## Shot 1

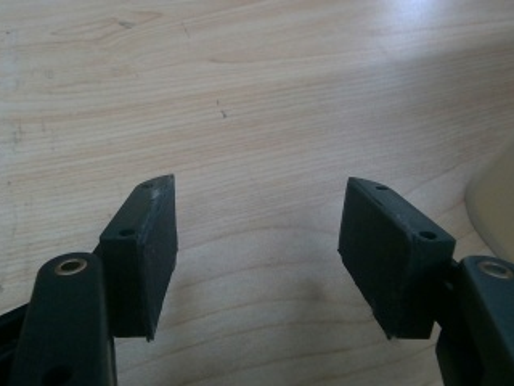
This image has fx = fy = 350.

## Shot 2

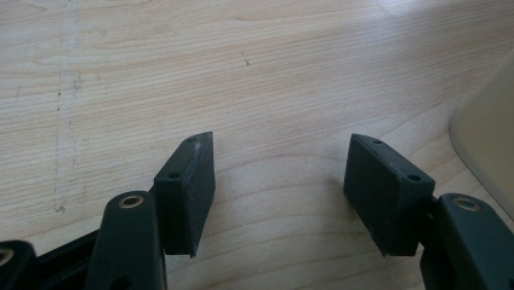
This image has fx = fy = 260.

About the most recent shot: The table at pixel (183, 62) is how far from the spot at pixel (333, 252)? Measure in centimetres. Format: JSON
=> {"result_cm": 12.0}
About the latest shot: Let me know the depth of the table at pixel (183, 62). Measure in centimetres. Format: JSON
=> {"result_cm": 14.5}
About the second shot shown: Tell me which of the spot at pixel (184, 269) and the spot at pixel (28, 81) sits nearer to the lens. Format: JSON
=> {"result": "spot at pixel (184, 269)"}
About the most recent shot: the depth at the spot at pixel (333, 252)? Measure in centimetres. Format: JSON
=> {"result_cm": 9.5}
